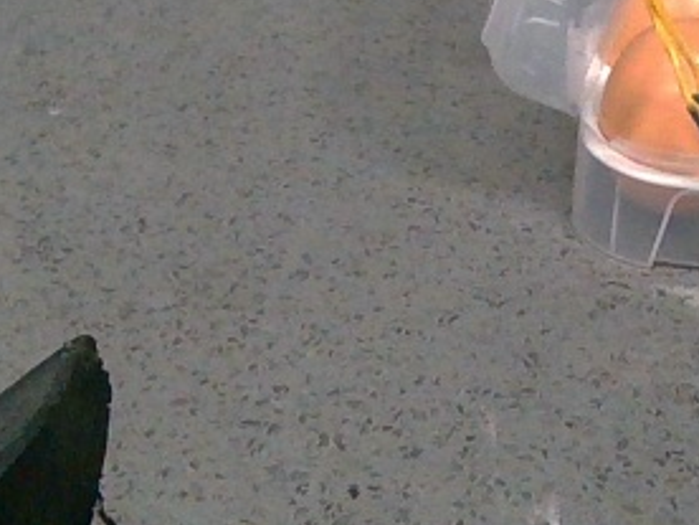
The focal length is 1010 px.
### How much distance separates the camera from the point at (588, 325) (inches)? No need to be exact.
~10 in

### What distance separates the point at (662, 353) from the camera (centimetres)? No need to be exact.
~25 cm

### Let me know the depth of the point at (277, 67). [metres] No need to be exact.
~0.36 m

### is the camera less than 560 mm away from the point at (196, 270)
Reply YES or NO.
YES

